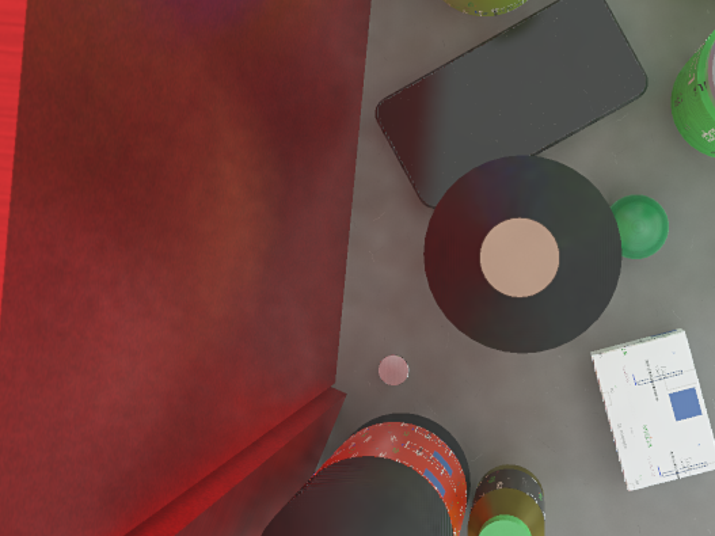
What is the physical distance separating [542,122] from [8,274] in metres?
0.517

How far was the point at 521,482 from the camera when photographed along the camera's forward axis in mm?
725

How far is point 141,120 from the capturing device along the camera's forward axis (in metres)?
0.369

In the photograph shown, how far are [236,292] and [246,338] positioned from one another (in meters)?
0.032

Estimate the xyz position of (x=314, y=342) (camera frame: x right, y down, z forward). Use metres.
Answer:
(-0.024, 0.042, 0.698)

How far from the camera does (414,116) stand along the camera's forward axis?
2.527 ft

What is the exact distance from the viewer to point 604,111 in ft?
2.470

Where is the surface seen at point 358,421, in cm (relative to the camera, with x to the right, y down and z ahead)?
(0.1, 9.8, 78.9)

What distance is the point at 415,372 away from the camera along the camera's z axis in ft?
2.567

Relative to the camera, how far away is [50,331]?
317 mm

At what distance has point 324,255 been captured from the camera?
70.5 centimetres

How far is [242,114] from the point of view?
0.486 meters

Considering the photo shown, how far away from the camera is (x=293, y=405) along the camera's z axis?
0.655 m

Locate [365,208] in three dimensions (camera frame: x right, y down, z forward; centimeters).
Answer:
(0.5, -3.8, 78.5)
